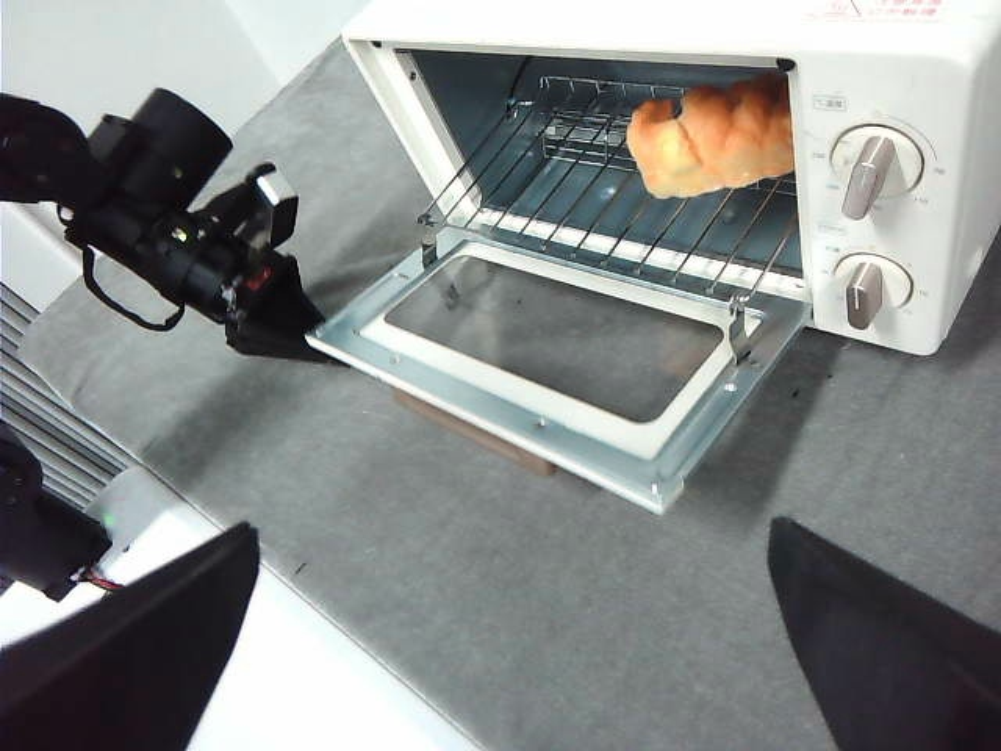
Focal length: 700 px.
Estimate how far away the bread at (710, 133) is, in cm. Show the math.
Actual size ~ 5.3 cm
Endpoints: (701, 86), (721, 187)
Size in the image = sqrt((721 - 701)**2 + (187 - 86)**2) = 103 px
Depth = focal length * actual size / size in the image = 700 * 5.3 / 103 = 36.0 cm
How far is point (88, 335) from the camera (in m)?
0.740
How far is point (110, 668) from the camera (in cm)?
8.4
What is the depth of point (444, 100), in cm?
48.0
